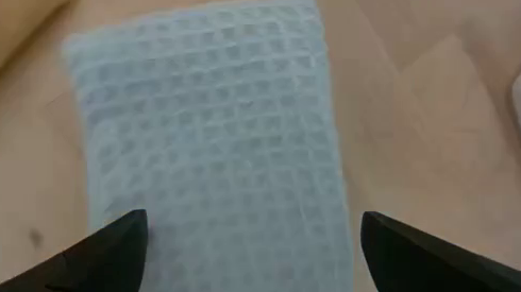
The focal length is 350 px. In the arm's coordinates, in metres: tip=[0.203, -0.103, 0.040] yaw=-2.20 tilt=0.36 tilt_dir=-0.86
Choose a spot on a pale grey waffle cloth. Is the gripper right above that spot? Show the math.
Pale grey waffle cloth: at (213, 175)
Spot straight below the gripper: (244, 211)
Error right in the image ≈ -0.013 m
Error up in the image ≈ 0.014 m
Image right, in the arm's axes = (cos(yaw), sin(yaw)) = (cos(-2.20), sin(-2.20)) = (-0.589, -0.808)
Image up, in the arm's axes = (-sin(yaw), cos(yaw)) = (0.808, -0.589)
Move = error right × image right + error up × image up = -0.013 × (-0.589, -0.808) + 0.014 × (0.808, -0.589) = (0.019, 0.002) m
Target = tip + move = (0.203, -0.103) + (0.019, 0.002) = (0.222, -0.101) m
Length of the move = √(0.019² + 0.002²) = 0.019 m
Lined up (within 0.02 m)? 0.019 < 0.02, so yes
